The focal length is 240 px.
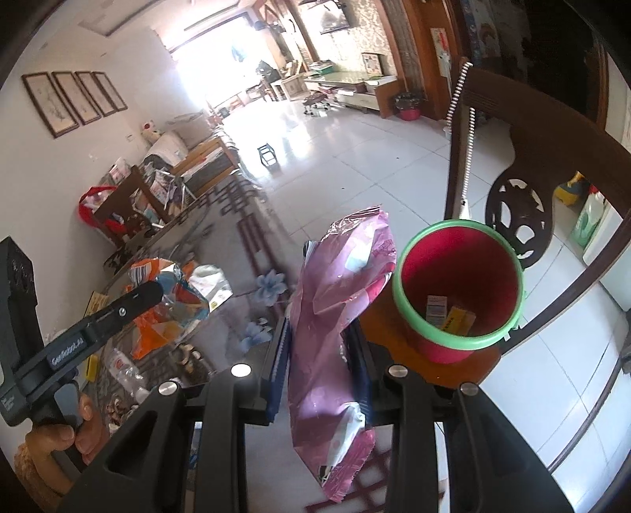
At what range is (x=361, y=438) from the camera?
0.087 meters

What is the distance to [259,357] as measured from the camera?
8.9cm

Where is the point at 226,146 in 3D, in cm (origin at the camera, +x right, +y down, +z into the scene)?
(-79.3, -106.4, 188.2)

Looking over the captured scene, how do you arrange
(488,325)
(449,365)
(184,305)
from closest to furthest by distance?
(184,305) → (488,325) → (449,365)

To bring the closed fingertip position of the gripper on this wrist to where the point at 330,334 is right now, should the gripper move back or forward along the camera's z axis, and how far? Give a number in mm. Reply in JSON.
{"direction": "back", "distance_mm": 32}

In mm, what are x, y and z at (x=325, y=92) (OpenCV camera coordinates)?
(137, -2395, 2730)

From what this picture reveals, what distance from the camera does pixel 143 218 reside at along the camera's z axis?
97.3 cm

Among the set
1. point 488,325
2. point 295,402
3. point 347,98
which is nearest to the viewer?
point 295,402

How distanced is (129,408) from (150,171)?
6.080 feet

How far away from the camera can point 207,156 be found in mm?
2024

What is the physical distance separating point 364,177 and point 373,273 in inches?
67.18

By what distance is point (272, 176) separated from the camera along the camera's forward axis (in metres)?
2.144

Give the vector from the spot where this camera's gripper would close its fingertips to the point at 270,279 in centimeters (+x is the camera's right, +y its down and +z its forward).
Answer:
(-7.4, -1.5, 25.9)

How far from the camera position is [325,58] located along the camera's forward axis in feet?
8.779

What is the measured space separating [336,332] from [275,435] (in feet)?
0.787

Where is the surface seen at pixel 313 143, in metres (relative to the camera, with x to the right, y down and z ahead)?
(-0.023, -1.268, 2.281)

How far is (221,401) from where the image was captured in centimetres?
6.2

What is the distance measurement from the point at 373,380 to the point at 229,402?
4.7 centimetres

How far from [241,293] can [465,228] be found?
1.416 ft

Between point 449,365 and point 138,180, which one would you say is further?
point 138,180

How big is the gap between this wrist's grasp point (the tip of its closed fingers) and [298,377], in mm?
35

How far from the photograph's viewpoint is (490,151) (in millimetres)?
1366

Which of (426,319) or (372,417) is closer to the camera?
(372,417)

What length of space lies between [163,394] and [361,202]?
61.63 inches

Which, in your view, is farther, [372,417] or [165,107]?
[165,107]

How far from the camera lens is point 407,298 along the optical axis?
499 millimetres

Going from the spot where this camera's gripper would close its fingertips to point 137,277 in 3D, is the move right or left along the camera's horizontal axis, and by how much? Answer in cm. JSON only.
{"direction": "left", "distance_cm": 13.9}
